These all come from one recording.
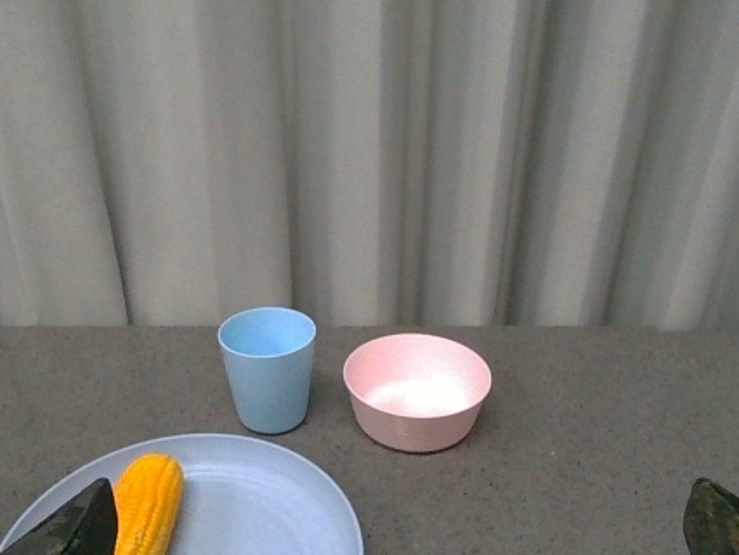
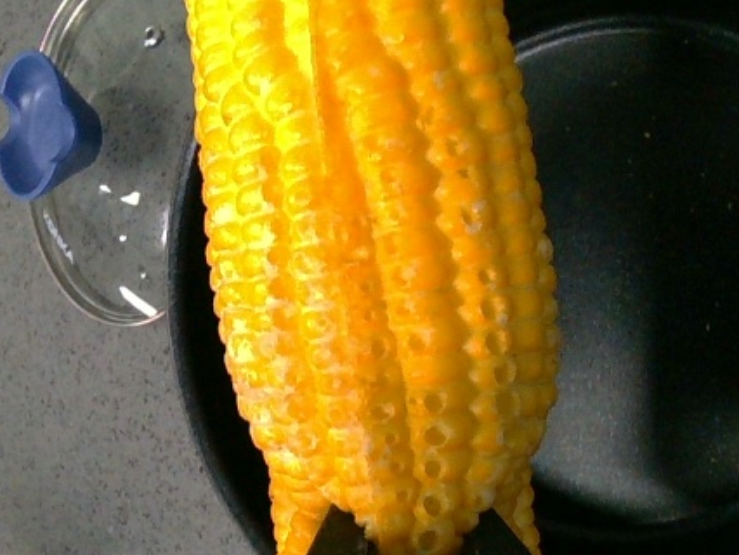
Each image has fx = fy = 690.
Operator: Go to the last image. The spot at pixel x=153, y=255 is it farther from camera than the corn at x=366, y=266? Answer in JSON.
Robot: {"estimate": true}
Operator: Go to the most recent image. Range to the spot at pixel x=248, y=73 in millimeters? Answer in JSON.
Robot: {"estimate_mm": 90}
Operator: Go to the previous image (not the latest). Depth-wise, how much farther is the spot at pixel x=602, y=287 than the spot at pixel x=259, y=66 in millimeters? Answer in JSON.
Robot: {"estimate_mm": 122}
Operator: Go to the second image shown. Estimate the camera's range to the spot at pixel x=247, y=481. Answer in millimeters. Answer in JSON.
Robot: {"estimate_mm": 176}
